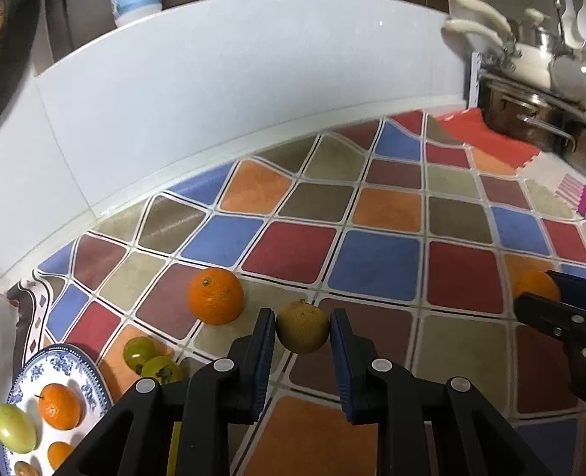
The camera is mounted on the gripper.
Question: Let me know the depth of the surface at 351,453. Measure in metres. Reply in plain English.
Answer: The estimated depth of the surface at 351,453 from the camera is 0.104 m.

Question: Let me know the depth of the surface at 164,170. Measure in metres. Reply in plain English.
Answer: The estimated depth of the surface at 164,170 from the camera is 0.285 m.

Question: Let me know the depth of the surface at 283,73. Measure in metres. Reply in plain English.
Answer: The estimated depth of the surface at 283,73 from the camera is 0.285 m.

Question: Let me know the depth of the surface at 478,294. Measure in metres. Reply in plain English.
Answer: The estimated depth of the surface at 478,294 from the camera is 0.163 m.

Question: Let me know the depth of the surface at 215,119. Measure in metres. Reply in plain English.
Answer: The estimated depth of the surface at 215,119 from the camera is 0.283 m.

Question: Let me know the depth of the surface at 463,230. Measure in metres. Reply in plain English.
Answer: The estimated depth of the surface at 463,230 from the camera is 0.215 m.

